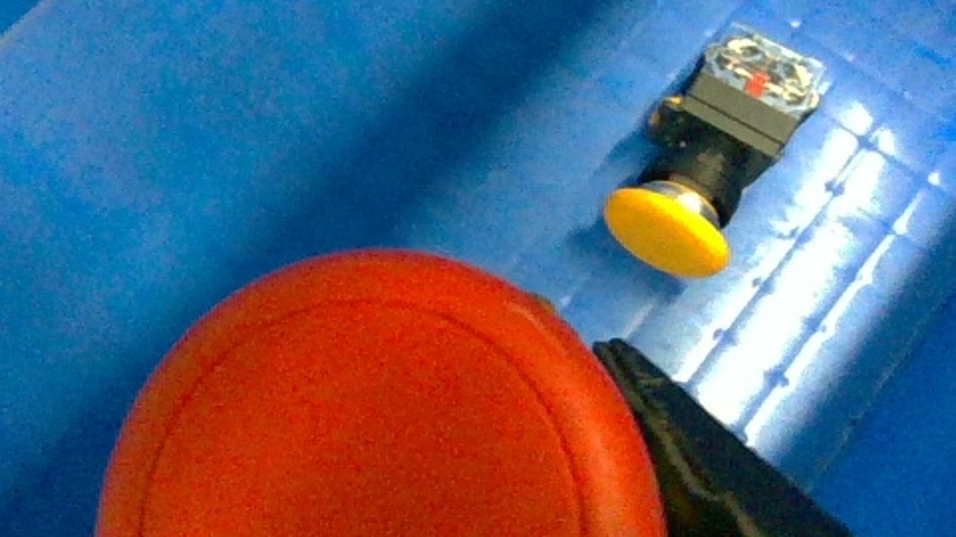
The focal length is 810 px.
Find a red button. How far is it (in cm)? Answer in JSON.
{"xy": [386, 460], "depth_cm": 6.3}
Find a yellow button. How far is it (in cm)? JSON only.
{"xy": [714, 160], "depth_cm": 24.4}
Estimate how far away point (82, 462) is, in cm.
24.7
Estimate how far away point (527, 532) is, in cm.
6.1
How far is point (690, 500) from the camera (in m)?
0.07
